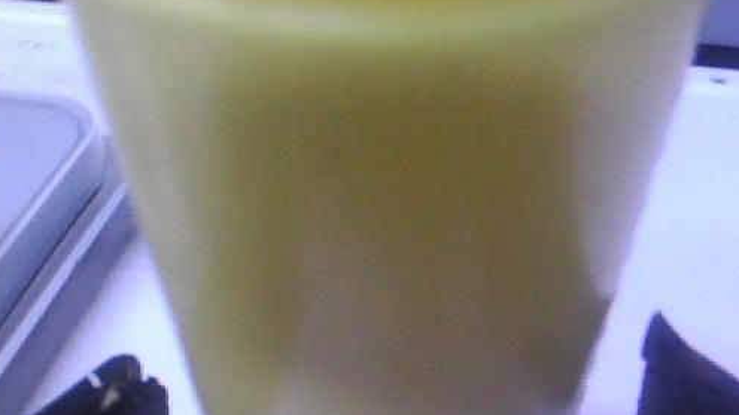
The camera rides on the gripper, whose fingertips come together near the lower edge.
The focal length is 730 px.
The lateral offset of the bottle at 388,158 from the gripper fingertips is 0.2 centimeters to the left.
